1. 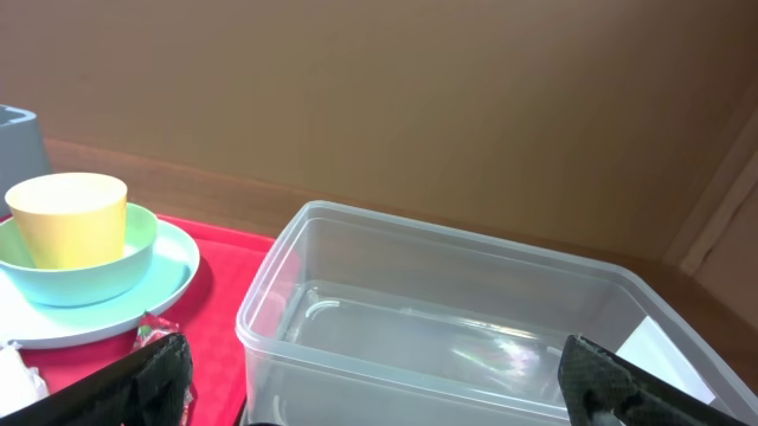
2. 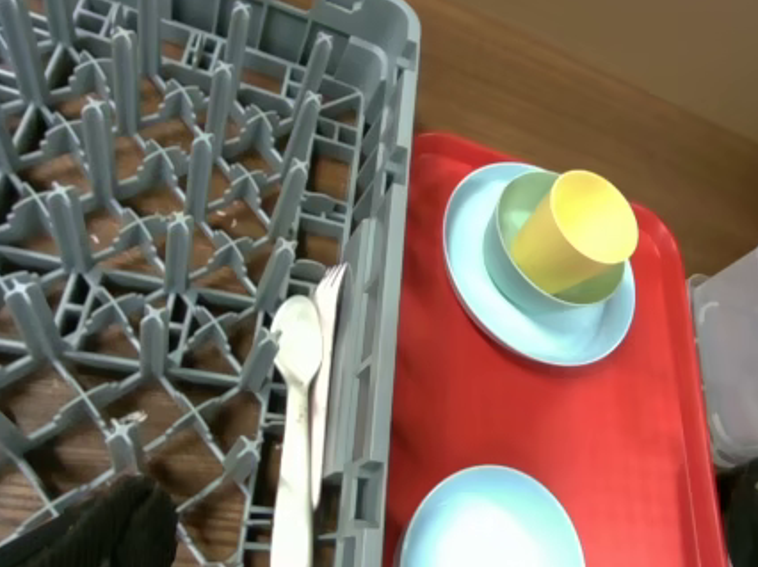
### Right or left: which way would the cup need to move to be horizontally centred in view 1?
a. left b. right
b

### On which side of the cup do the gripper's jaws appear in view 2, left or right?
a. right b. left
b

